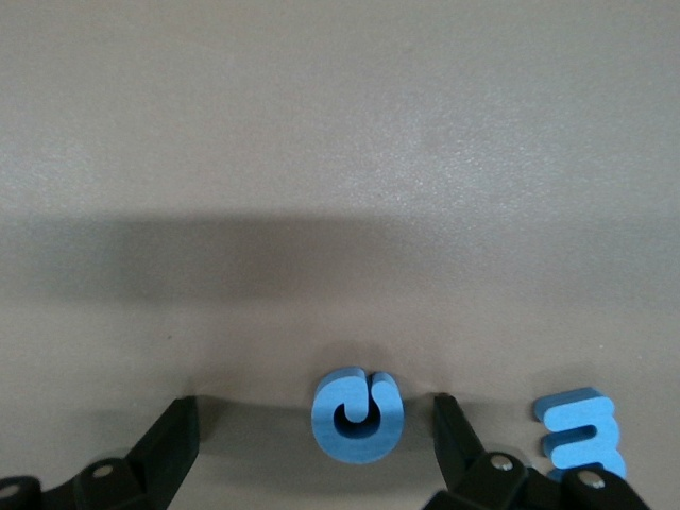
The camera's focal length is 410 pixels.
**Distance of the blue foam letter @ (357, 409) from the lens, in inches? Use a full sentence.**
In camera coordinates, the blue foam letter @ (357, 409) has a depth of 5in.

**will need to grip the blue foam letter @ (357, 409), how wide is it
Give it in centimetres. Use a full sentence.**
The width across the blue foam letter @ (357, 409) works out to 3cm.

